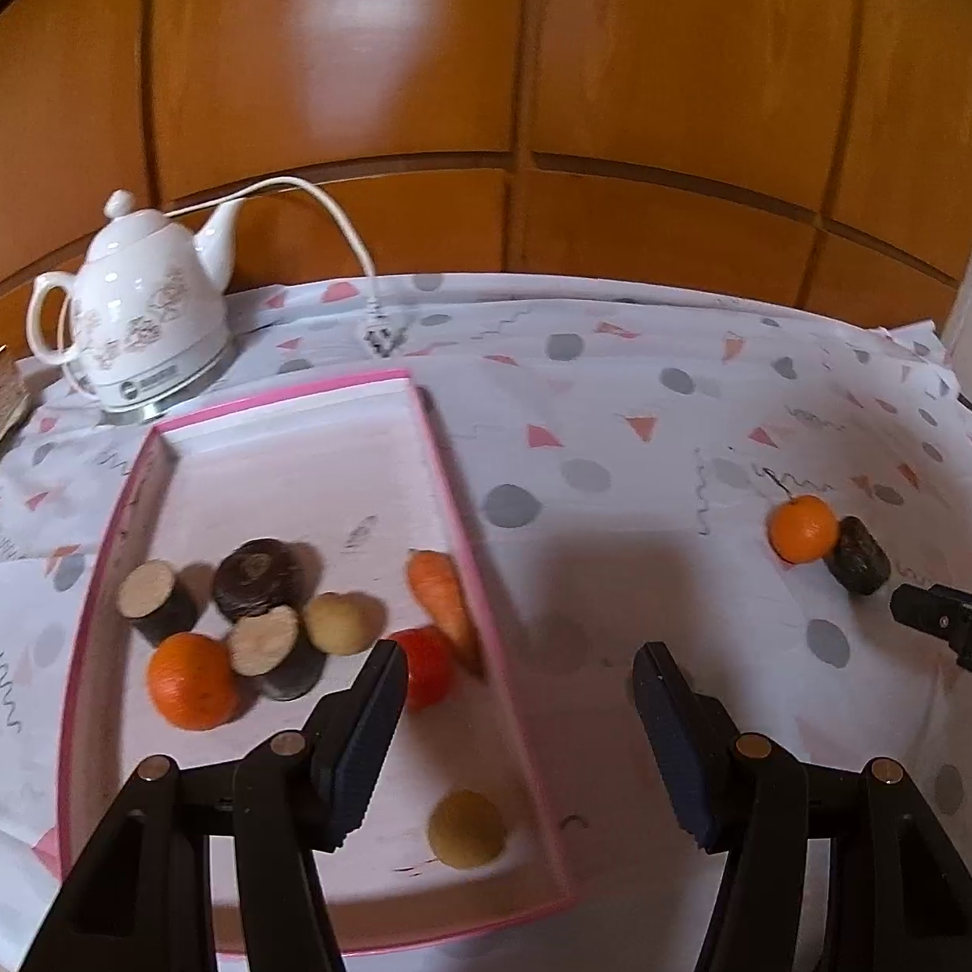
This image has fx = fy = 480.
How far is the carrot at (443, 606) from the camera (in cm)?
20.7
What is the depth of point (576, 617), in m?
0.213
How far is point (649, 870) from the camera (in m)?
0.135
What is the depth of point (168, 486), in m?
0.253
